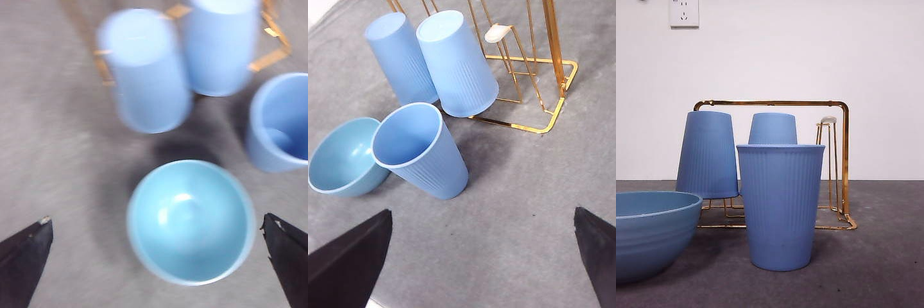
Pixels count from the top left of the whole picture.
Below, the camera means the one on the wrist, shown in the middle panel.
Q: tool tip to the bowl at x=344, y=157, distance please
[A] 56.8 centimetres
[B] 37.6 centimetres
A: B
